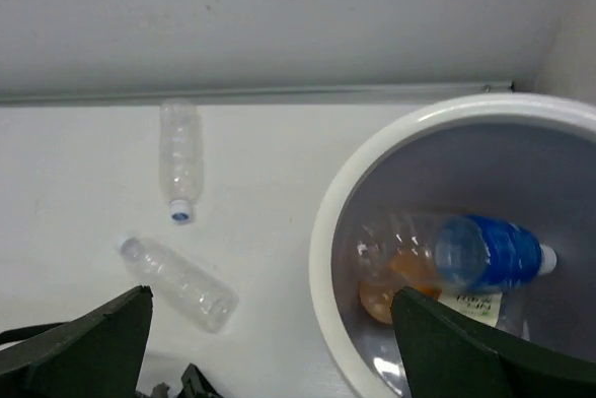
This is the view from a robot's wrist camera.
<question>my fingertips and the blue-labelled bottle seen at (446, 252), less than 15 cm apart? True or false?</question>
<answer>False.</answer>
